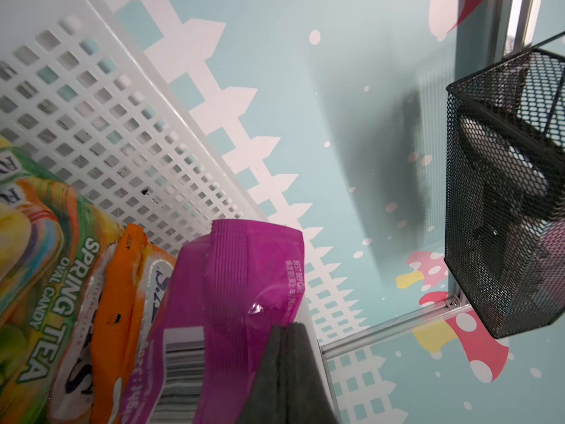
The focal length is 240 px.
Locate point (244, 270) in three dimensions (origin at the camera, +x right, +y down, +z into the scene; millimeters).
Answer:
(-17, 25, 108)

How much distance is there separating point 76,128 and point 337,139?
265 mm

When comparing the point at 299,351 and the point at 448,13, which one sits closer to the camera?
the point at 299,351

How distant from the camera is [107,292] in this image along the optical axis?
0.496 ft

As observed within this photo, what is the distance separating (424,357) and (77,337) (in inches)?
32.15

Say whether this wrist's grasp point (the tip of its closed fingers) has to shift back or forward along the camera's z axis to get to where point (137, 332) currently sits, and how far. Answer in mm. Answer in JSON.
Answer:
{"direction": "forward", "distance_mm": 51}

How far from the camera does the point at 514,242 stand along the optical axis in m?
0.248

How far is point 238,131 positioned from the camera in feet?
0.928

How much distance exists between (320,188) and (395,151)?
0.120 metres

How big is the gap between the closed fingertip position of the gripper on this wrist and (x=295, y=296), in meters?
0.018

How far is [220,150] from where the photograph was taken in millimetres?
293

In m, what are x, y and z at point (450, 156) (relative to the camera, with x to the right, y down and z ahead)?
(0.223, -0.069, 0.309)

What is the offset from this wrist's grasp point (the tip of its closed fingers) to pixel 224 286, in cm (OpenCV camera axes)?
(-2.7, -1.7, 1.0)

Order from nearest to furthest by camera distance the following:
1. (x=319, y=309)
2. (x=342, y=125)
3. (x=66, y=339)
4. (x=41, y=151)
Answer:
(x=66, y=339) → (x=41, y=151) → (x=342, y=125) → (x=319, y=309)

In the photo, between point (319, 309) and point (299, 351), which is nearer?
point (299, 351)

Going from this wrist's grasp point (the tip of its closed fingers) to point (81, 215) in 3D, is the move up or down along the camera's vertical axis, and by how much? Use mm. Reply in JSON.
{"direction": "up", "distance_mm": 46}

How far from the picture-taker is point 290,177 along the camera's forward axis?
338mm

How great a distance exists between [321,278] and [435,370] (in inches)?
17.44

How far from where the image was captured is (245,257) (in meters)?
0.110

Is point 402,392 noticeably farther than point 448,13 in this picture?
Yes

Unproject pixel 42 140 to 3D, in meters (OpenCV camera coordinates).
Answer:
(-0.152, -0.042, 0.150)

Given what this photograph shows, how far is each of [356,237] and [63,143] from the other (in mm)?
421

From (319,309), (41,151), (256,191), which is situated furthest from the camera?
(319,309)

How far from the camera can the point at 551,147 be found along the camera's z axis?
168 mm

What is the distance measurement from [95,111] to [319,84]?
211 mm

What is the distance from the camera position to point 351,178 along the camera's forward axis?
360mm

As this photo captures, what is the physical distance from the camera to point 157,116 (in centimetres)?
16.6
